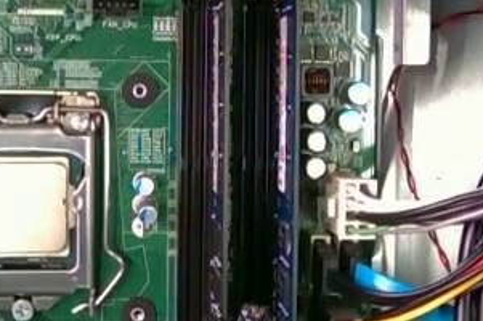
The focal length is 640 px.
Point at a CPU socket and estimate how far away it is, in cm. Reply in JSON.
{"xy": [28, 158], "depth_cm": 20.6}
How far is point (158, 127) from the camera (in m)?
0.215
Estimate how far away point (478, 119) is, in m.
0.239
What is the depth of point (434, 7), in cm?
23.5
